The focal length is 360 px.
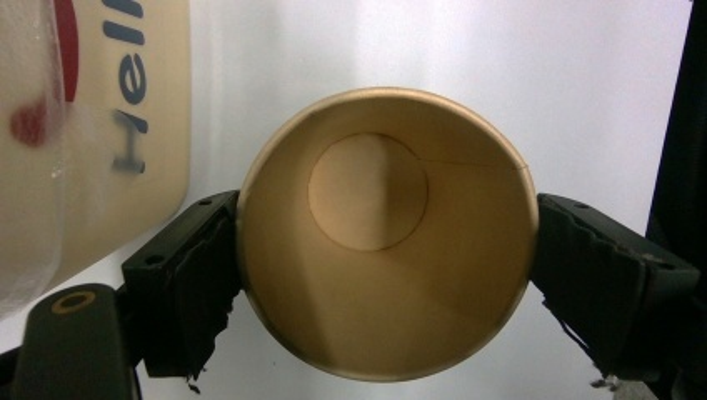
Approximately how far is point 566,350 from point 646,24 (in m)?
0.155

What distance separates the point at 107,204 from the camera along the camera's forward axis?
0.330 feet

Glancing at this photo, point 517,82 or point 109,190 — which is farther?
point 517,82

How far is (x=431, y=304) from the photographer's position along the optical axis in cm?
10.4

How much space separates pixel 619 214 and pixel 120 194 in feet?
0.670

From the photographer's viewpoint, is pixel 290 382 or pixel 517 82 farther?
pixel 290 382

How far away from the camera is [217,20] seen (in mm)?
152

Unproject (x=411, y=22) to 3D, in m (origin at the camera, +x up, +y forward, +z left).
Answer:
(0.076, 0.153, -0.024)

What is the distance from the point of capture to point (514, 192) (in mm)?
82

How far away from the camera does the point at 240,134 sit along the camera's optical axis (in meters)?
0.160

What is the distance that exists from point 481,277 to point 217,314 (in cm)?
6.5

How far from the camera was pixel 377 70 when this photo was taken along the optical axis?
15.6cm

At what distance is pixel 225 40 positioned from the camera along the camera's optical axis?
15.3 centimetres

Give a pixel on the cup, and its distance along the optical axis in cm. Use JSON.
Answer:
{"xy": [384, 234], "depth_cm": 16.1}

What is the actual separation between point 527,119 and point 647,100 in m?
0.053

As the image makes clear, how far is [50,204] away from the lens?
0.078 meters

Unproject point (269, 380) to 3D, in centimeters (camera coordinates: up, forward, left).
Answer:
(-9.2, 18.3, 4.3)

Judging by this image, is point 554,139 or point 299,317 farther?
point 554,139
